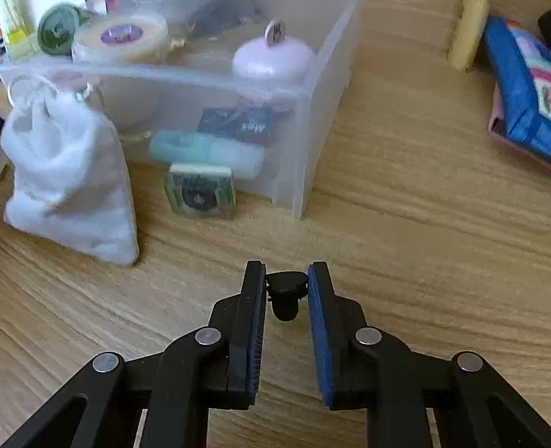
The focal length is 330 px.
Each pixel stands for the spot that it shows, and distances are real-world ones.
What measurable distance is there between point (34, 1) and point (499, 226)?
1.811ft

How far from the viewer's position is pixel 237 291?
0.15 m

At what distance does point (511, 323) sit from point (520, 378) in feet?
0.10

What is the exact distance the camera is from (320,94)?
133 mm

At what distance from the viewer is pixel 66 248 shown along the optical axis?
16.3 centimetres

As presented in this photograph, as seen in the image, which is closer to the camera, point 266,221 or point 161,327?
point 161,327

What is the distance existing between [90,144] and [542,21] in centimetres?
37.9

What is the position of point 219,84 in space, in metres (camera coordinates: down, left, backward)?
(-0.055, 0.023, -0.122)

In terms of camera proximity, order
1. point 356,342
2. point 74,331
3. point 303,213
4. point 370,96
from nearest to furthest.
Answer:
point 356,342, point 74,331, point 303,213, point 370,96

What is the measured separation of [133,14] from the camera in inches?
7.31

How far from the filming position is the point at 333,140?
0.693 feet

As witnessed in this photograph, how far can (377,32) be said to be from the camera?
0.32 metres

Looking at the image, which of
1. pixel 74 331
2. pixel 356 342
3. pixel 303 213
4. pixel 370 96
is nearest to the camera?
pixel 356 342

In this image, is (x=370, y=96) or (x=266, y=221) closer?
(x=266, y=221)

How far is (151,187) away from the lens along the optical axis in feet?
0.62

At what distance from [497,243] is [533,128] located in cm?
7.7

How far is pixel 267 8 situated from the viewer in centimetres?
23.1

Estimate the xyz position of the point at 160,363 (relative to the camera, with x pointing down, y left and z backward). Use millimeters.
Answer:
(33, 26, -68)

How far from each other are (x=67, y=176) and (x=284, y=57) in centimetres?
14.9

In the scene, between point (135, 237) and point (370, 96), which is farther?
point (370, 96)

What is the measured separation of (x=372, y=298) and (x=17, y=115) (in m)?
0.20

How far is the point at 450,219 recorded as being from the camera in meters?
0.17

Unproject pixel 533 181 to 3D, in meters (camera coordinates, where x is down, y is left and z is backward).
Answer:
(-0.026, -0.190, -0.189)
